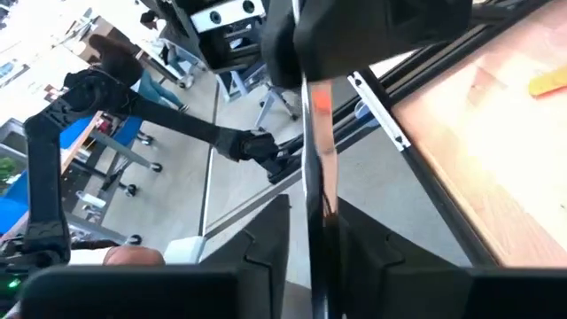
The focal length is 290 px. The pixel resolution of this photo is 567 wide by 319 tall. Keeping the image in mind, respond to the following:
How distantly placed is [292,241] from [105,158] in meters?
3.457

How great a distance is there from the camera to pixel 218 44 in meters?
0.162

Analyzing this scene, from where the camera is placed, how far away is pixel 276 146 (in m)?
0.610

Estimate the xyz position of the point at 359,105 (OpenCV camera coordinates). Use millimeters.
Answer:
(146, -99, 547)

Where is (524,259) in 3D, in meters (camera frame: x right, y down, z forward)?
(0.248, 0.104, 0.293)

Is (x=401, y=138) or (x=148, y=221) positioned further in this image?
(x=148, y=221)

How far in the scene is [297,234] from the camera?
1.665 metres

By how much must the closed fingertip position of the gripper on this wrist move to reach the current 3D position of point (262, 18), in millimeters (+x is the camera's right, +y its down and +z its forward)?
(-21, -95, 47)

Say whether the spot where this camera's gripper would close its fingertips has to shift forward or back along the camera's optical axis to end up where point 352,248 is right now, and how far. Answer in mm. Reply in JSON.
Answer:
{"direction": "back", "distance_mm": 29}

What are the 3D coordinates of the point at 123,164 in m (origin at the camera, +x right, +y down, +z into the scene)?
(-2.166, 0.089, 3.898)

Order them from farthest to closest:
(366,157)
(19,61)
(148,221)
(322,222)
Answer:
(19,61) → (148,221) → (366,157) → (322,222)

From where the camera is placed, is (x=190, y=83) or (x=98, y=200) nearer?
(x=98, y=200)

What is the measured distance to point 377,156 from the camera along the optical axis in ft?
5.184

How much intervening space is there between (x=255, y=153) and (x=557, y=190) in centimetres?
44.0

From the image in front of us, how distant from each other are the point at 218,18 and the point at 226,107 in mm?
3399

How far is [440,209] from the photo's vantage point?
374mm

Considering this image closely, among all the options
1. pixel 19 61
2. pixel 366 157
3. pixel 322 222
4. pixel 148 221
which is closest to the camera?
pixel 322 222

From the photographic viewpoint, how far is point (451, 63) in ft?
1.607

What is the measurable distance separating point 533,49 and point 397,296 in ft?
1.706

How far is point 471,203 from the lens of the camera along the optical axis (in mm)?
355

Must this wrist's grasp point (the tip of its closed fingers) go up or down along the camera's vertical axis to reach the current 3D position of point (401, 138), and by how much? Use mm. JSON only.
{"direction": "up", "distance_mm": 50}

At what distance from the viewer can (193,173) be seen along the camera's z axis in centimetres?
311.6

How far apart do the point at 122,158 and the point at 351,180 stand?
3.500 m

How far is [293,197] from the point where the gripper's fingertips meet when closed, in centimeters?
176.6

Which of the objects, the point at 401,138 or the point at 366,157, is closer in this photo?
the point at 401,138

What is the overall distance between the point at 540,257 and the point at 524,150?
13.0cm

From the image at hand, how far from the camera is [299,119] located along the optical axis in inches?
91.62
